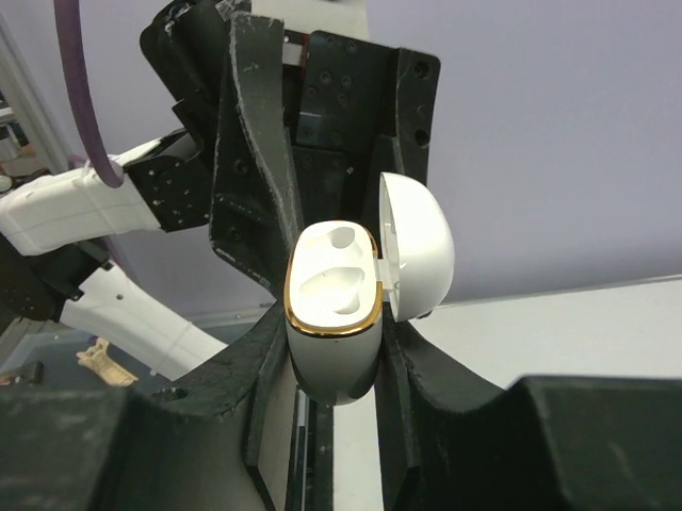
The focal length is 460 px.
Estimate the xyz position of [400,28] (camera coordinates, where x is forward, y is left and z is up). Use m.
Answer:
(0.572, -0.074, 0.283)

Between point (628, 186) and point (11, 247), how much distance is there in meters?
0.803

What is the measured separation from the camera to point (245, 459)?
63mm

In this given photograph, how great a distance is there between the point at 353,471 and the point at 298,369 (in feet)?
1.694

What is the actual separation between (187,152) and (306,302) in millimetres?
244

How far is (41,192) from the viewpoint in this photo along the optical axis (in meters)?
0.379

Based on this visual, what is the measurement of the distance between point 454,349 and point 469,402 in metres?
0.657

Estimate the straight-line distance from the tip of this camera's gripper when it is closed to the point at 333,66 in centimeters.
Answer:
11.6

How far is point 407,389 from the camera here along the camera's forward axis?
8.1cm

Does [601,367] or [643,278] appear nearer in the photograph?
[601,367]

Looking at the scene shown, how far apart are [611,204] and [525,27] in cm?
32.4

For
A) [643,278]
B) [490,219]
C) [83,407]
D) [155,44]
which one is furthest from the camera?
[643,278]

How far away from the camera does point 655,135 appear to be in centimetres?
66.0

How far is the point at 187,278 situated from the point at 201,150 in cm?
54.1

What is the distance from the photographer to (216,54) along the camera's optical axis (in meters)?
0.259

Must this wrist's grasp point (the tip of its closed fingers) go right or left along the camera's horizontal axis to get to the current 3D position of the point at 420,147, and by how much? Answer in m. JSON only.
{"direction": "right", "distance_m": 0.037}

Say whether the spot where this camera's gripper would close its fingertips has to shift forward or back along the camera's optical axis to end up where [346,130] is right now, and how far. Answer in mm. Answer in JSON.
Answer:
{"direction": "forward", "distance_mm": 67}

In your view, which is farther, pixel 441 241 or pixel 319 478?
pixel 319 478

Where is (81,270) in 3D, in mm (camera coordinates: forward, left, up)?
(461, 259, -15)

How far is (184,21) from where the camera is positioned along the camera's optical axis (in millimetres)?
247

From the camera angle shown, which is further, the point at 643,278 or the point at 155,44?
the point at 643,278

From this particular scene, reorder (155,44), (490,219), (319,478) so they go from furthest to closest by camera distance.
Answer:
(490,219) > (319,478) > (155,44)

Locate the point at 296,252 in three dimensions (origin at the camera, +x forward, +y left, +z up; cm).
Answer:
(11.8, 1.1, 0.1)

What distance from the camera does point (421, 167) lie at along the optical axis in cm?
20.0

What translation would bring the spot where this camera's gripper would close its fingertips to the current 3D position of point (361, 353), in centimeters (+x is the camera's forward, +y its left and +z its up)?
(-4.6, -0.6, -0.4)

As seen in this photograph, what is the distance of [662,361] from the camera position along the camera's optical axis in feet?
2.056

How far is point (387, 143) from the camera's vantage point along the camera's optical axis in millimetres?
201
